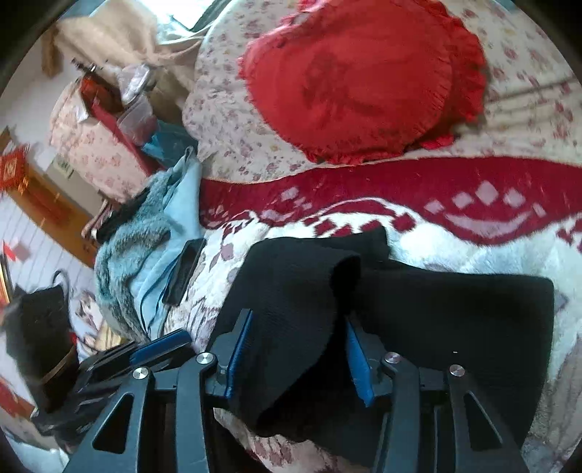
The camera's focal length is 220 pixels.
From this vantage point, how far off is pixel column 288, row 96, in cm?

30.0

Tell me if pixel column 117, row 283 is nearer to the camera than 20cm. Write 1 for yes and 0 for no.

0

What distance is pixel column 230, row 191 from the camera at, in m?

0.527

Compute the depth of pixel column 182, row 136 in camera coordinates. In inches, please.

35.5

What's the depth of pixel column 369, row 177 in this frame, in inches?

10.1

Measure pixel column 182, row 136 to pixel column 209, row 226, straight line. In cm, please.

73.4

